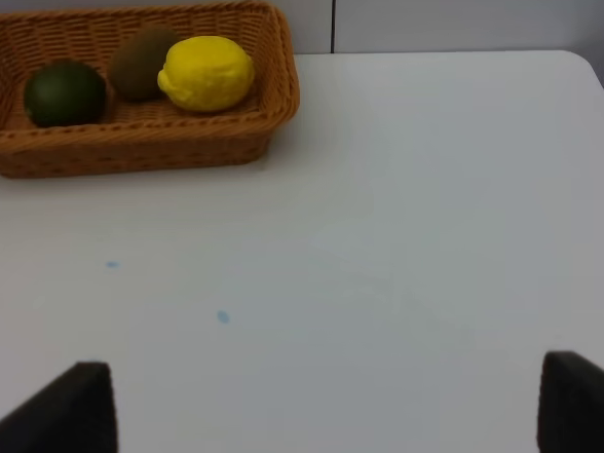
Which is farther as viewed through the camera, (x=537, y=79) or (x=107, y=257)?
(x=537, y=79)

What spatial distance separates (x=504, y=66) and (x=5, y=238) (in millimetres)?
510

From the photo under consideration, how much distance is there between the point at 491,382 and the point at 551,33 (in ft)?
1.39

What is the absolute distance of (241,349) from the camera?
16.76 inches

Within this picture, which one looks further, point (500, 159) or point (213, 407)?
point (500, 159)

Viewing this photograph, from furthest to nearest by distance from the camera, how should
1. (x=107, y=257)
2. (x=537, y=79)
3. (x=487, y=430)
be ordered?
(x=537, y=79) → (x=107, y=257) → (x=487, y=430)

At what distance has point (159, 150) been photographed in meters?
0.52

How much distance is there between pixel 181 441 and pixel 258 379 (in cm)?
6.1

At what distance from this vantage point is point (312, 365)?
1.367 ft

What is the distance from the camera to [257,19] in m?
0.61

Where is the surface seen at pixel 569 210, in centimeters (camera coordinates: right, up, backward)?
(22.1, 1.4, -51.4)

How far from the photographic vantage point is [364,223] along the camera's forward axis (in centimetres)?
50.6

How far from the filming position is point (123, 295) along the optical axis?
1.503ft

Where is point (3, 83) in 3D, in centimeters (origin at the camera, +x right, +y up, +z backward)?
(-27.8, 13.3, -58.6)

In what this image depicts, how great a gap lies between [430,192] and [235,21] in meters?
0.26

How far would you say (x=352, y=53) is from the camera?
0.68m

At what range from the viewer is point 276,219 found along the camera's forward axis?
1.673 feet

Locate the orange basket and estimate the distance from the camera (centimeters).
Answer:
(135, 150), 51.0 centimeters
